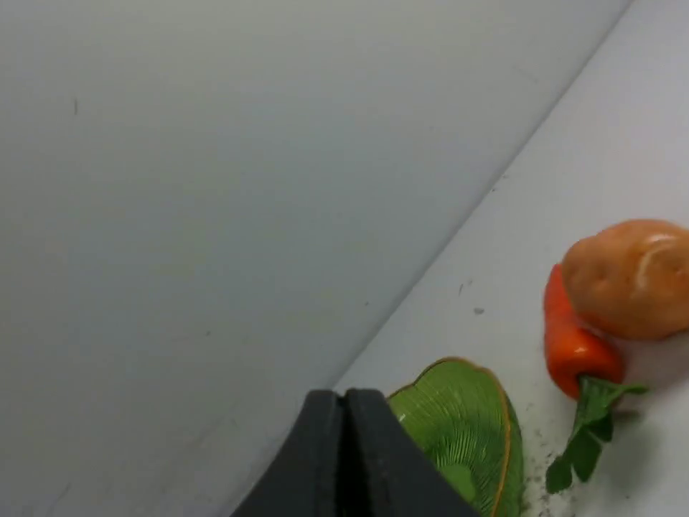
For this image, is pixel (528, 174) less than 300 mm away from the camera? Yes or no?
No.
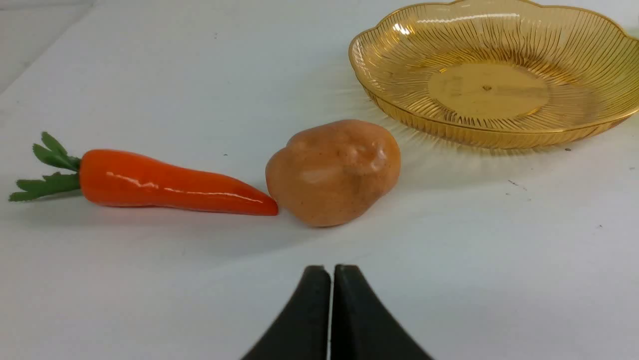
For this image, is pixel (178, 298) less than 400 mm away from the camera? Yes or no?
Yes.
